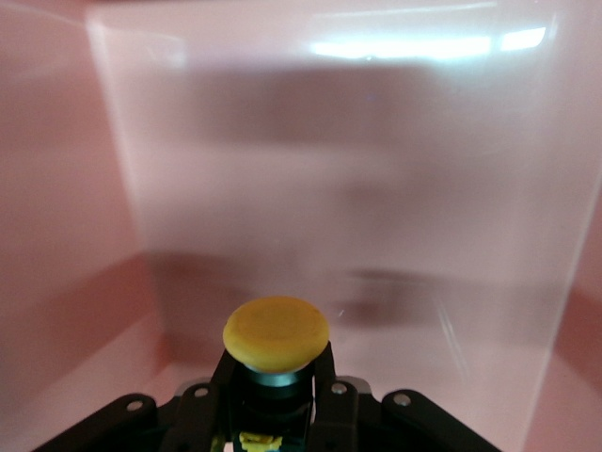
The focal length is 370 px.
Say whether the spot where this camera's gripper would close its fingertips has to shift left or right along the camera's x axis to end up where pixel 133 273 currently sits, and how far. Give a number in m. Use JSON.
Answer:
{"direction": "left", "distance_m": 0.082}

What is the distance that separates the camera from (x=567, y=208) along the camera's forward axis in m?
0.157

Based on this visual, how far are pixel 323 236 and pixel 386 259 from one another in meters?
0.034

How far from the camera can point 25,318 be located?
149mm

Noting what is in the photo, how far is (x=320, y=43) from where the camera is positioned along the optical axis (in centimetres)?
14.9

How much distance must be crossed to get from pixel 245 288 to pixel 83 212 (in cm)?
8.9

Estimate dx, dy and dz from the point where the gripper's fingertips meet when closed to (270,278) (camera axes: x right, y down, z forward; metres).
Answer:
(-0.007, -0.032, 0.036)

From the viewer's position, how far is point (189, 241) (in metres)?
0.198

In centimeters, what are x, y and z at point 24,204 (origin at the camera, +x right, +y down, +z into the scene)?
(-11.1, -0.9, 14.3)

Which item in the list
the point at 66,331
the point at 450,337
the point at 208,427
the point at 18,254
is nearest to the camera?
the point at 208,427

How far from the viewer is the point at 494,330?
0.616 ft

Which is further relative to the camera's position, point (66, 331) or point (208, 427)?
point (66, 331)

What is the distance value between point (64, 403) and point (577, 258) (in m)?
0.245

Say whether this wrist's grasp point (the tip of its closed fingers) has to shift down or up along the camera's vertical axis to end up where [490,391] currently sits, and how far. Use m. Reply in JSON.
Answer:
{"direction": "down", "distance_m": 0.033}

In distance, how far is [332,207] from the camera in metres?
0.177

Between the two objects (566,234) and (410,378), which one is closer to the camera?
(566,234)

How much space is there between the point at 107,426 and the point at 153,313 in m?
0.122

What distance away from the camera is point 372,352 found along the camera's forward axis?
20.8 cm

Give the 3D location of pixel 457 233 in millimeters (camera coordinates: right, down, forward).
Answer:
(73, 3, 171)

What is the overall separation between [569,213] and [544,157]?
0.028 m

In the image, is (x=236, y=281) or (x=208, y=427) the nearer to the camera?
(x=208, y=427)

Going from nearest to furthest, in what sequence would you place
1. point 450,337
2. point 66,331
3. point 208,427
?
point 208,427 → point 66,331 → point 450,337

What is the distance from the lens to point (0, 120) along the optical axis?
0.133 metres

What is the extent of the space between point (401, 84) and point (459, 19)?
0.100ft

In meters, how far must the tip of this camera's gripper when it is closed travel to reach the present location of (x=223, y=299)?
0.062

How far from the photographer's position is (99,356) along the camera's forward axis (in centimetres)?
18.2

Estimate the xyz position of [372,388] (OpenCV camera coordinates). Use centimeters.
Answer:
(4.1, 9.7, 21.9)
